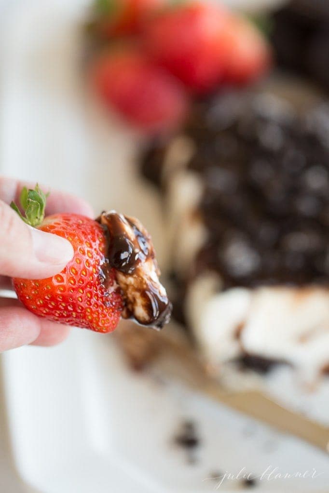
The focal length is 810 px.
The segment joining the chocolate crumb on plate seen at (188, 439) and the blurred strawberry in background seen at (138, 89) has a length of 0.156 m.
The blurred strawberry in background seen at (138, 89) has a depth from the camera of 0.330 m.
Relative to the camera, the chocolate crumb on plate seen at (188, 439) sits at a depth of 0.229 m.
